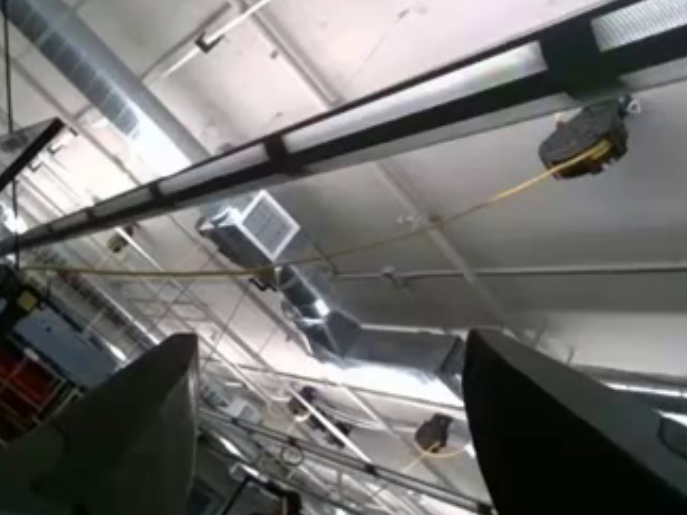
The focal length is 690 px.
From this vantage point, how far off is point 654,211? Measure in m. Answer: 2.62
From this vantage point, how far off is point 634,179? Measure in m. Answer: 2.54
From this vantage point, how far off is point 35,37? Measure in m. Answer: 2.83
